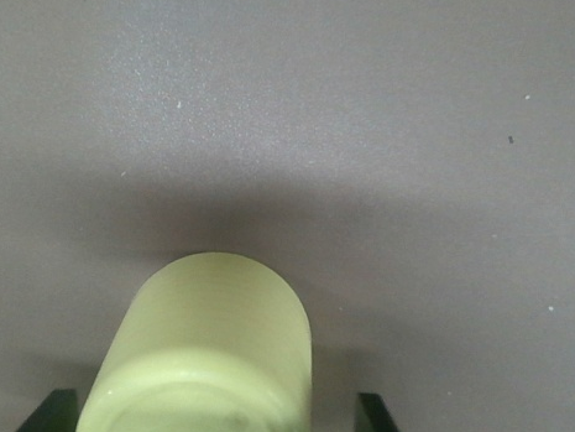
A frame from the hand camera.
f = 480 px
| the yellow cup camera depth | 109 millimeters |
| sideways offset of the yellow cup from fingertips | Left by 3 millimeters |
